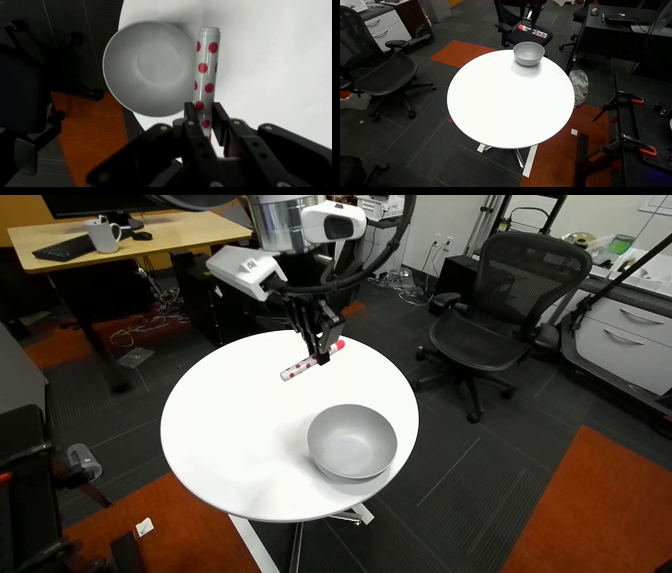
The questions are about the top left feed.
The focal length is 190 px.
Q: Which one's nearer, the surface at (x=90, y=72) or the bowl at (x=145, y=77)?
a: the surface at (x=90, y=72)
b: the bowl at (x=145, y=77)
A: b: the bowl at (x=145, y=77)
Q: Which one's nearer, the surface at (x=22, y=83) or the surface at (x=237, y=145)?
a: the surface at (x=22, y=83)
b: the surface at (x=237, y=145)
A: b: the surface at (x=237, y=145)
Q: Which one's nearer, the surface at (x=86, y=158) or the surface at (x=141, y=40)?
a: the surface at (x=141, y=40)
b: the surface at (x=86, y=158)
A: a: the surface at (x=141, y=40)
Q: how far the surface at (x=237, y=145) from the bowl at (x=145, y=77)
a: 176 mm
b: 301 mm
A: b: 301 mm
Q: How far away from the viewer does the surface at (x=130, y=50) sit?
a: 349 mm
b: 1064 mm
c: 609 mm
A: a: 349 mm
